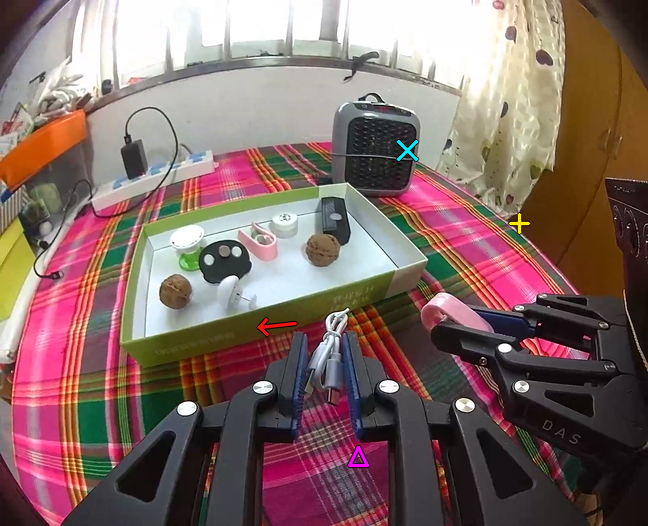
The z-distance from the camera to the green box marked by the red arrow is 163 millimetres.
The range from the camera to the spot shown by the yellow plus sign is 671 millimetres.
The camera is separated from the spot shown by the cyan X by 286 millimetres.
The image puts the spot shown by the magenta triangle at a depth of 120 millimetres.
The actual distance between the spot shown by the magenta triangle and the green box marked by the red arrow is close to 106 millimetres.
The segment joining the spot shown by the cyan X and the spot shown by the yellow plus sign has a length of 700 millimetres.
